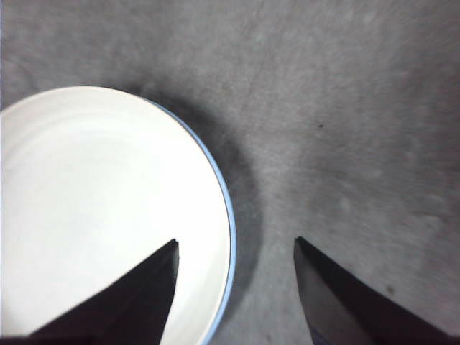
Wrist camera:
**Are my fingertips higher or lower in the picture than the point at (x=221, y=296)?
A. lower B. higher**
B

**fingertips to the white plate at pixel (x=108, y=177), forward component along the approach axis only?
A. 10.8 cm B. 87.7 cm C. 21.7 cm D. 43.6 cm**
A

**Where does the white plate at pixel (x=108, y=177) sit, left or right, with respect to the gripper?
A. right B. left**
B

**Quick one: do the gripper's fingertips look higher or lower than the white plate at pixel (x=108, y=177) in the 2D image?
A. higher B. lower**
B

